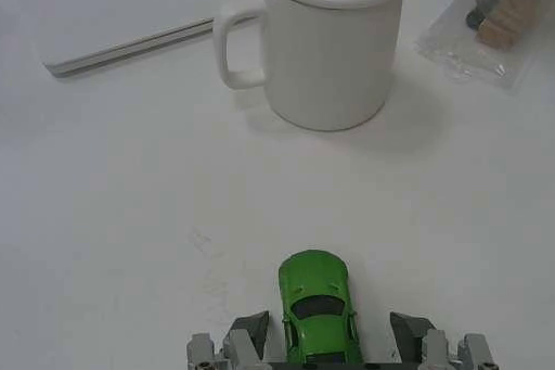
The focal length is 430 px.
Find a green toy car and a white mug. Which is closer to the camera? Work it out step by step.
Green toy car: at (318, 307), depth ≈ 21.1 cm
White mug: at (328, 45), depth ≈ 23.9 cm
Compare the depths: 21.1 < 23.9
Closer: green toy car
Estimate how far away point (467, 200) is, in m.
0.271
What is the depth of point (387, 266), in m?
0.246
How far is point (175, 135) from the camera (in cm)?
29.0
